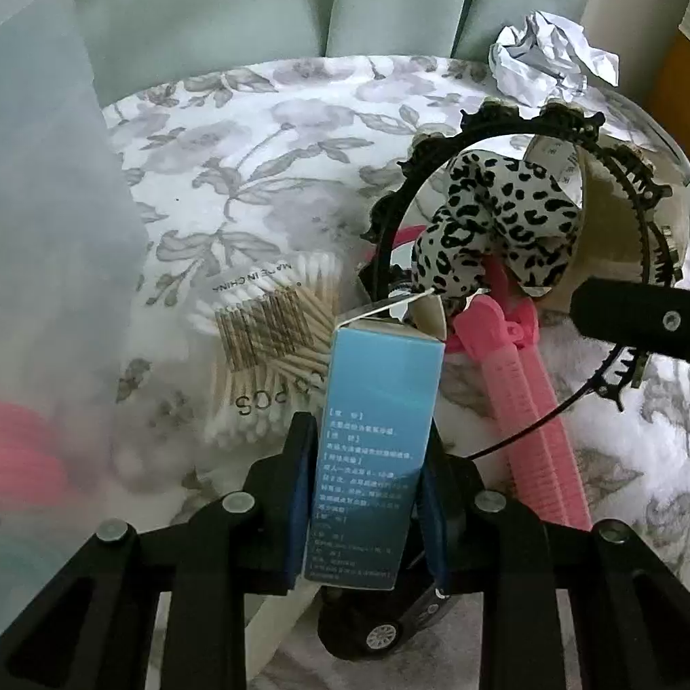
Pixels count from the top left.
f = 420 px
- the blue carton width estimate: 2.4 cm
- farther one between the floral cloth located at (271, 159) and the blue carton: the floral cloth
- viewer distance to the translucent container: 9.1 cm
